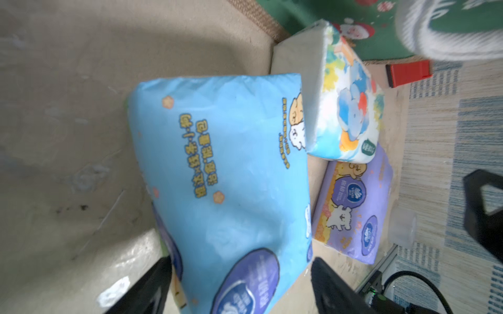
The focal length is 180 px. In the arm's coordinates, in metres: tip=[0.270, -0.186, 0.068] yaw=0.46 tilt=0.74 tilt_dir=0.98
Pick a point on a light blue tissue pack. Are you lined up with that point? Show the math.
Light blue tissue pack: pixel (219, 142)
Where the gripper would land if it went straight down: (243, 251)
Offset right in the image ≈ -0.016 m
Offset up in the image ≈ 0.057 m
Image right, in the arm's axes = (cos(yaw), sin(yaw)) = (cos(0.46), sin(0.46)) = (0.896, 0.444)
Image up, in the arm's axes = (-sin(yaw), cos(yaw)) = (-0.444, 0.896)
Move = offset right × image right + offset up × image up = -0.016 × (0.896, 0.444) + 0.057 × (-0.444, 0.896) = (-0.040, 0.044) m
New position = tip + move = (0.270, -0.186) + (-0.040, 0.044) = (0.230, -0.142) m
Distance to move = √((-0.040)² + 0.044²) = 0.059 m
Lined up (within 0.02 m)? 0.059 ≥ 0.02, so no
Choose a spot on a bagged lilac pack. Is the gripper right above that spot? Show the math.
Bagged lilac pack: pixel (351, 206)
Where the gripper would land if it went straight down: (243, 251)
Offset right in the image ≈ 0.168 m
Offset up in the image ≈ -0.023 m, after correcting for the viewing angle (in raw pixels, the point is above the landing spot)
Image right, in the arm's axes = (cos(yaw), sin(yaw)) = (cos(0.46), sin(0.46)) = (0.896, 0.444)
Image up, in the arm's axes = (-sin(yaw), cos(yaw)) = (-0.444, 0.896)
Move = offset right × image right + offset up × image up = 0.168 × (0.896, 0.444) + (-0.023) × (-0.444, 0.896) = (0.161, 0.054) m
New position = tip + move = (0.270, -0.186) + (0.161, 0.054) = (0.431, -0.132) m
Distance to move = √(0.161² + 0.054²) = 0.170 m
Lined up (within 0.02 m)? 0.170 ≥ 0.02, so no
